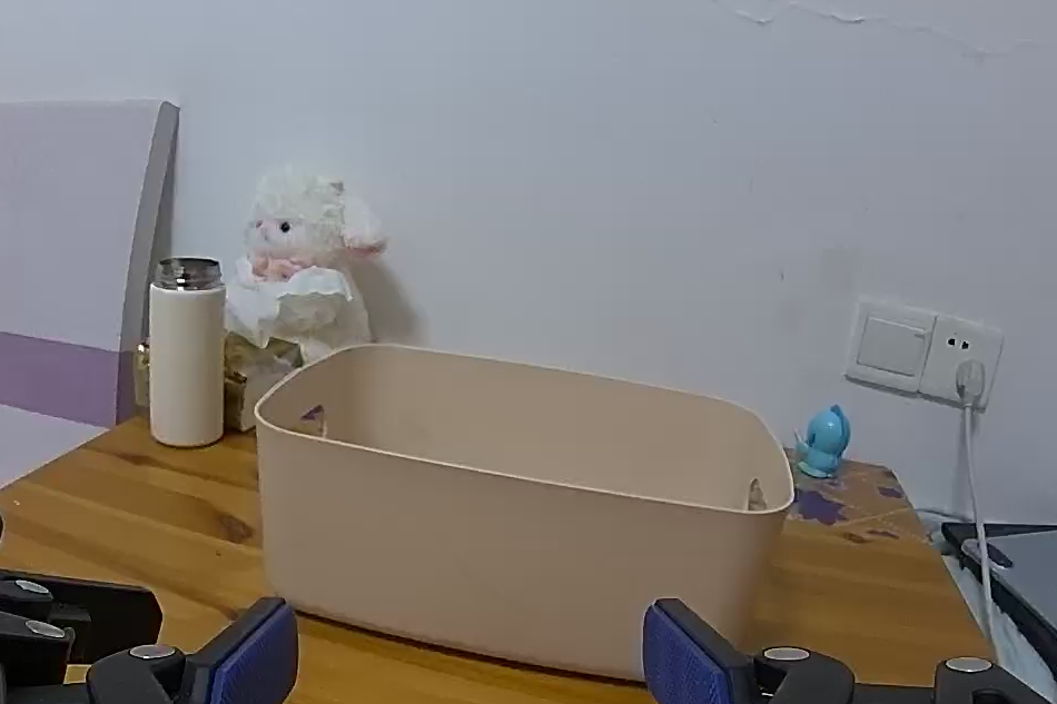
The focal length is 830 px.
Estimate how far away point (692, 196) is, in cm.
81.0
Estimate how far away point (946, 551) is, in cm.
77.0
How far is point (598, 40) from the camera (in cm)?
77.9
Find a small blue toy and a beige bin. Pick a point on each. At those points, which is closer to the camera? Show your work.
Small blue toy: at (830, 432), depth ≈ 76.8 cm
Beige bin: at (465, 503), depth ≈ 40.7 cm
Comparison: 40.7 < 76.8
Closer: beige bin
